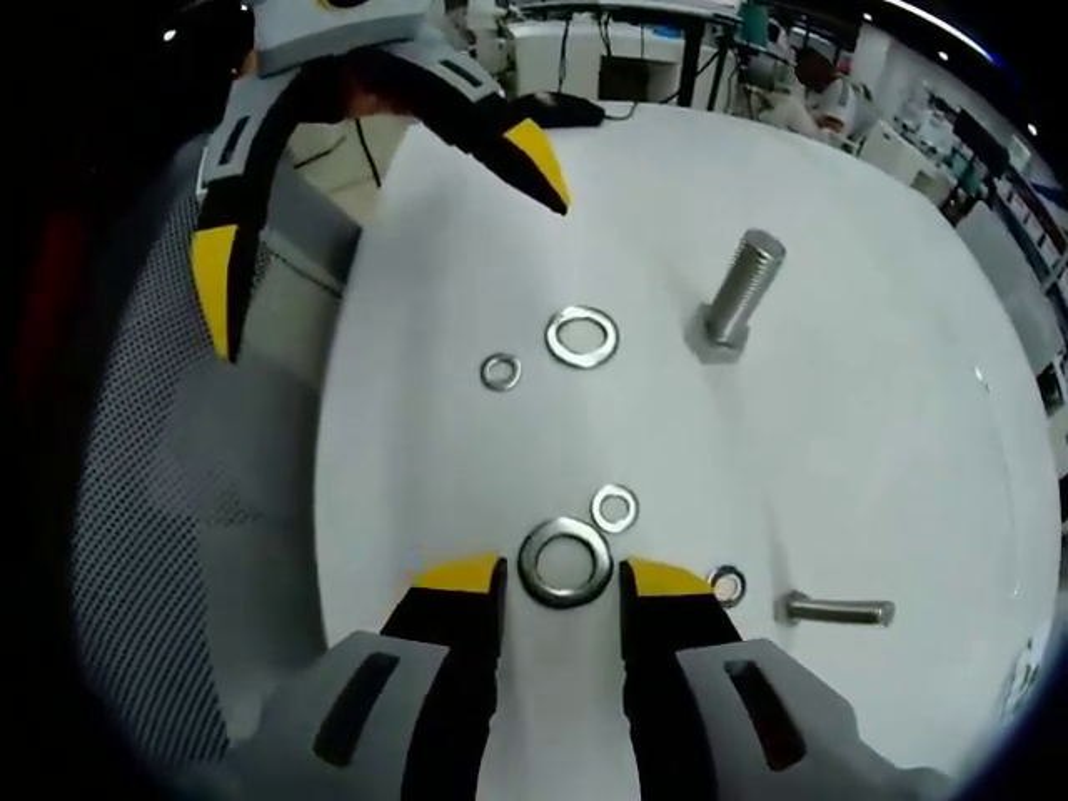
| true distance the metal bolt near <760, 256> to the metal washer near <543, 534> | 134 mm |
